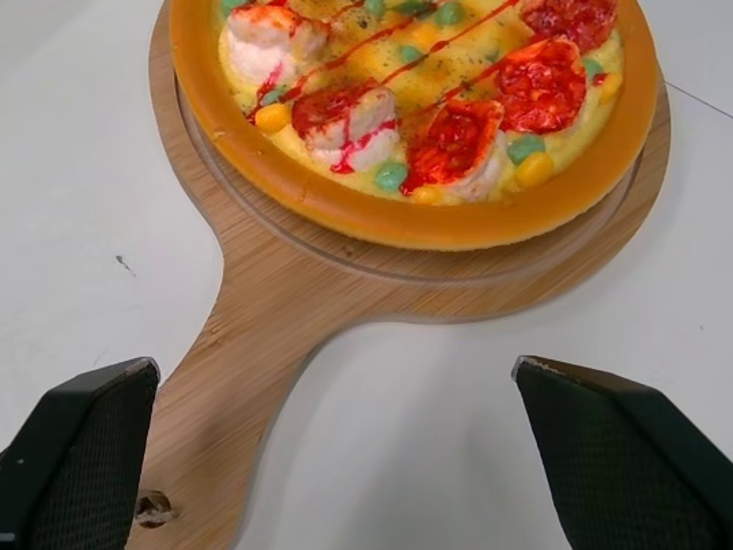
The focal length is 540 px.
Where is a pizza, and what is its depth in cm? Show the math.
Position in the image: (441, 100)
Opposite edges: (234, 100), (616, 100)
Apparent span = 616 − 234 = 382 px
Real span ≈ 12.2 cm
Depth = focal length × real span ÷ apparent span = 540 × 12.2 ÷ 382 = 17.2 cm
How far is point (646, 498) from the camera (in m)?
0.067
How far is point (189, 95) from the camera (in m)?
0.160
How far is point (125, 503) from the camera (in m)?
0.086
